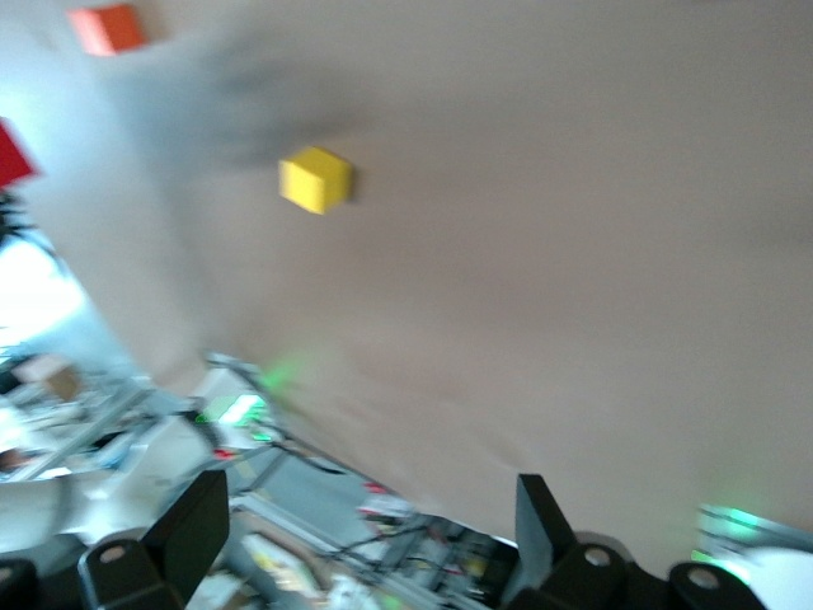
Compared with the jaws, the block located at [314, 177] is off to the left.
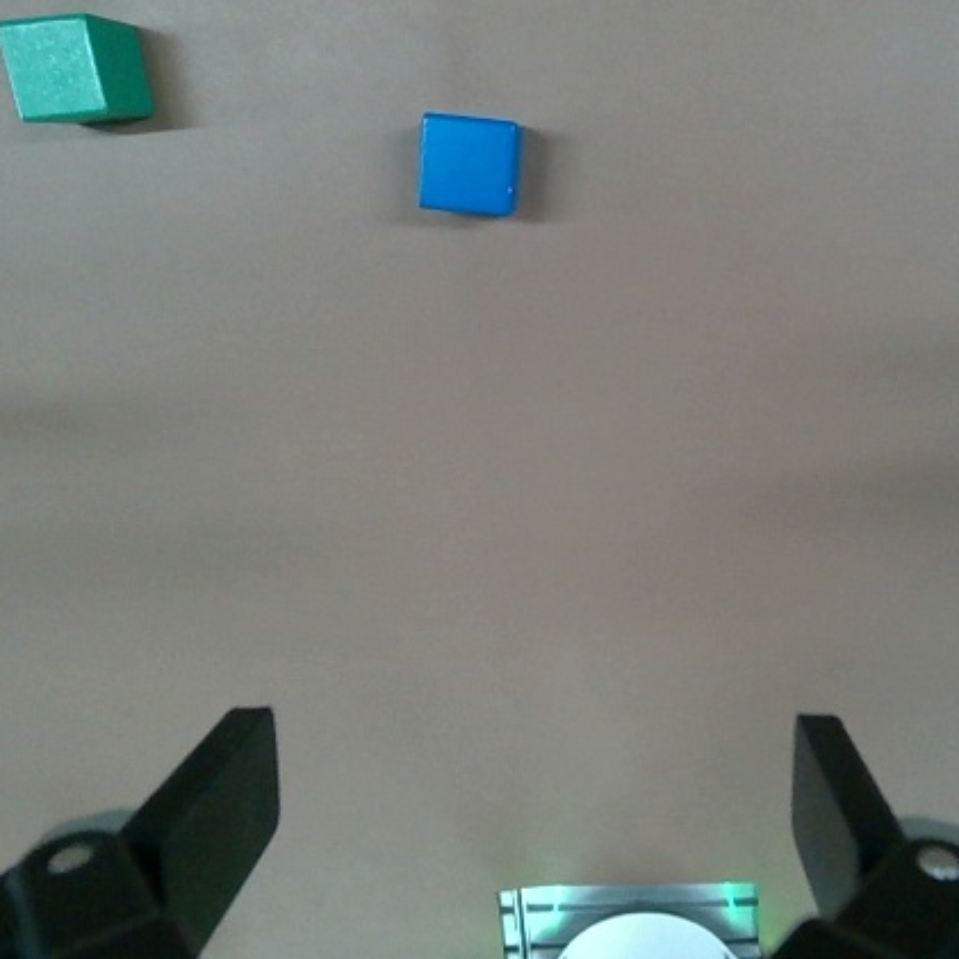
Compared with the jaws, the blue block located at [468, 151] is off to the left.
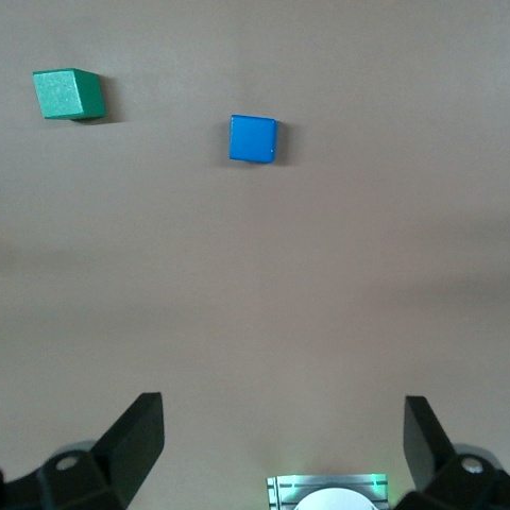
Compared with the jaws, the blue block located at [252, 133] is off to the left.
